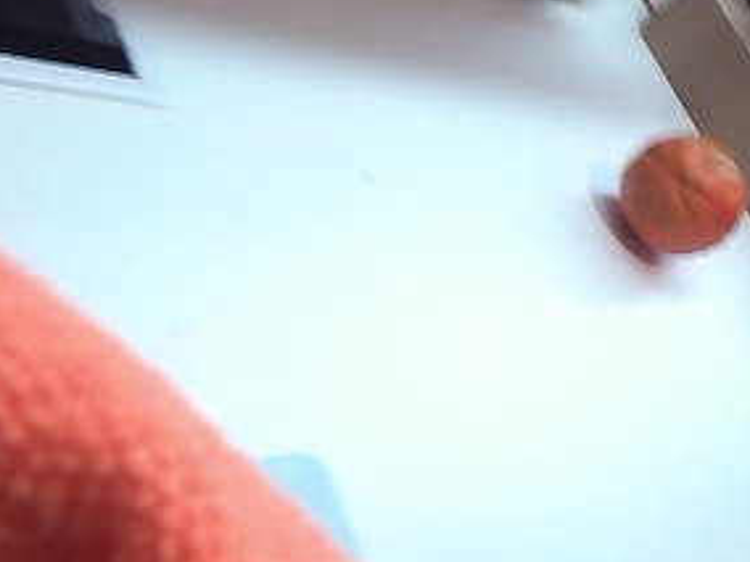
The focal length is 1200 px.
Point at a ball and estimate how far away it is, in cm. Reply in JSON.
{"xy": [685, 191], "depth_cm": 71.2}
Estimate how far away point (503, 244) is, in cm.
65.1
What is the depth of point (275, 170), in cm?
55.6
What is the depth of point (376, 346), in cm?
52.7
